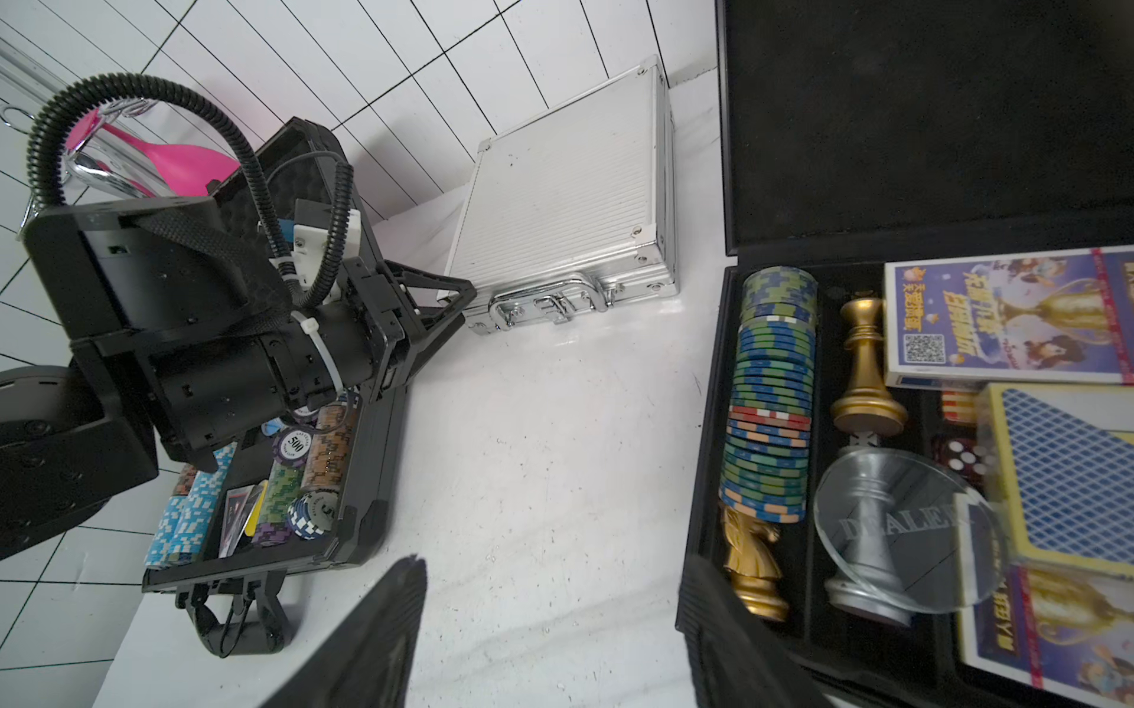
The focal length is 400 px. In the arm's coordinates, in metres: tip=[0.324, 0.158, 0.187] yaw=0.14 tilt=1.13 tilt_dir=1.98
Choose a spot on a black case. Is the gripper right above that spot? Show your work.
Black case: at (921, 122)
Where the gripper would land: (706, 617)
Offset right in the picture ≈ 0.164 m
Offset up in the picture ≈ 0.199 m
Picture right, in the arm's axes = (cos(yaw), sin(yaw)) = (cos(0.14), sin(0.14)) = (0.990, 0.140)
Picture up, in the arm's axes = (-sin(yaw), cos(yaw)) = (-0.140, 0.990)
Move = offset right · picture right + offset up · picture up = 0.164 · (0.990, 0.140) + 0.199 · (-0.140, 0.990) = (0.135, 0.220) m
Target = tip + move = (0.324, 0.158) + (0.135, 0.220) = (0.459, 0.378) m
Length of the move = √(0.135² + 0.220²) = 0.258 m
Lined up (within 0.02 m)? 0.258 ≥ 0.02, so no
